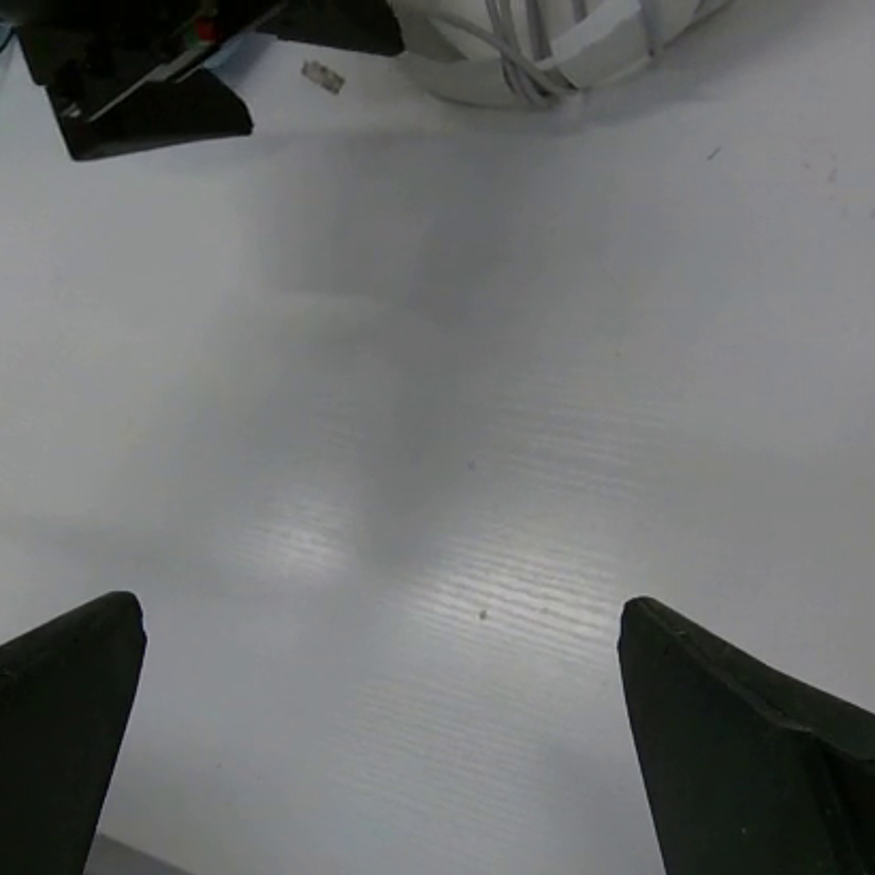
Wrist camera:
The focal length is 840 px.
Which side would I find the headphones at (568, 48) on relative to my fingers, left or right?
right
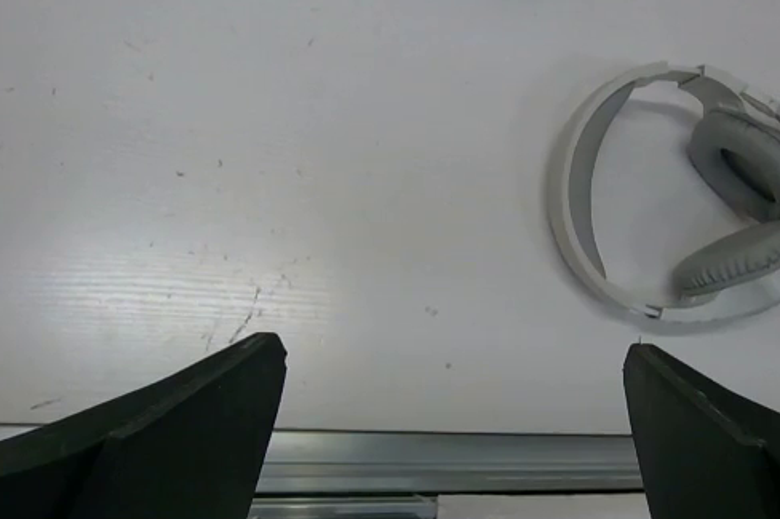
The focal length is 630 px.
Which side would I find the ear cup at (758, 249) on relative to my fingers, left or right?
right
